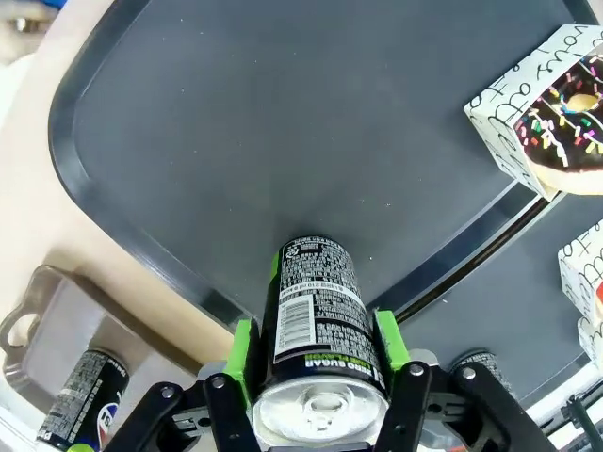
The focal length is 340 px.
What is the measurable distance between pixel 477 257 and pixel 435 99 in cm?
11.7

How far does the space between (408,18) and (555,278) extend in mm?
238

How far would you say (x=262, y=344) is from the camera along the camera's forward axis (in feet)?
0.440

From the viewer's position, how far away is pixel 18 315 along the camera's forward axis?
22.9 centimetres

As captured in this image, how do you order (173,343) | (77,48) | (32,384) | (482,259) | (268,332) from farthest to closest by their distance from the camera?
(32,384) > (173,343) > (482,259) > (77,48) > (268,332)

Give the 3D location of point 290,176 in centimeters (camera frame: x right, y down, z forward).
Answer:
(-0.6, -3.2, 19.8)

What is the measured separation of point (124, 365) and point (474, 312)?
0.311 meters

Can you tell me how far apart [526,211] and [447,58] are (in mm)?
122

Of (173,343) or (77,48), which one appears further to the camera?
(173,343)

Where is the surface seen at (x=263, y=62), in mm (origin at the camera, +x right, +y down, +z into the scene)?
(-21, -91, 168)

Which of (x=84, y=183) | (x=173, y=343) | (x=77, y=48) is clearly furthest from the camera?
(x=173, y=343)

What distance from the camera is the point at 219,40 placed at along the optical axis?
16.2 centimetres

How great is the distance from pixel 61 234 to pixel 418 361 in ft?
0.829

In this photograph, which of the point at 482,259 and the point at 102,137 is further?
the point at 482,259

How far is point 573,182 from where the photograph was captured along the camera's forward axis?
0.119 m

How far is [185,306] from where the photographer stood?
0.798 feet

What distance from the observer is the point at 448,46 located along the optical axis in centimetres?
16.1

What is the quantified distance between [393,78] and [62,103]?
20.5 cm

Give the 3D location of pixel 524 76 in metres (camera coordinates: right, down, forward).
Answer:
(0.123, -0.085, 0.147)

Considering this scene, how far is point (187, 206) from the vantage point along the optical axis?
206mm

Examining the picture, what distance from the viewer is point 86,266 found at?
22.9 cm

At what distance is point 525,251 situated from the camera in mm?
222
